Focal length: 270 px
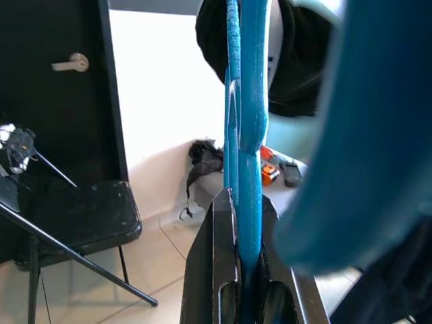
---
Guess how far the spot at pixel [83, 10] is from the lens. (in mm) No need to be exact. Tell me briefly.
Estimated at 910 millimetres.
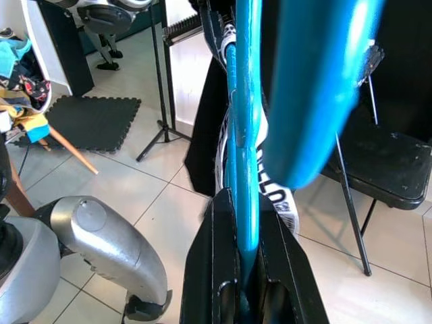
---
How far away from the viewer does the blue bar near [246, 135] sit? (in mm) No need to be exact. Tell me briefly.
Roughly 76 millimetres.
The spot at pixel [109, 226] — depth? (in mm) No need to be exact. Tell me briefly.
Roughly 413 millimetres from the viewpoint.
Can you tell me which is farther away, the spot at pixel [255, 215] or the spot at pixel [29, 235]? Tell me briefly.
the spot at pixel [29, 235]
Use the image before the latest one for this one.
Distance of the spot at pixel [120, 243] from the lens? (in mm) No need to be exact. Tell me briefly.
Approximately 871 millimetres.
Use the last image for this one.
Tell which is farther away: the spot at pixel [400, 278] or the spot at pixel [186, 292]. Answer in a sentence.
That would be the spot at pixel [400, 278].
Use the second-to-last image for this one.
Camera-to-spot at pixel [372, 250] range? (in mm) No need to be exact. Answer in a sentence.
It's 60 millimetres away.
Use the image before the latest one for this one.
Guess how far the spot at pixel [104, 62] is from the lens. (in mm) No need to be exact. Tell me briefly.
Maybe 966 millimetres.
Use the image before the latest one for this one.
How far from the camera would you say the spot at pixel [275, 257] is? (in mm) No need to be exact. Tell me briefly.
69 millimetres, roughly.
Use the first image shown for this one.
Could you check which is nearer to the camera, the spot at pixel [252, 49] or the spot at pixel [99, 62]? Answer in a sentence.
Pretty sure it's the spot at pixel [252, 49].
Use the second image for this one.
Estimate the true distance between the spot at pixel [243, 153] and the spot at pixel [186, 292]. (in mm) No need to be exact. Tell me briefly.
~37 millimetres
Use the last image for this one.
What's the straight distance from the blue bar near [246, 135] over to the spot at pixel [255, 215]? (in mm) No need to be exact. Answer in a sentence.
I get 22 millimetres.
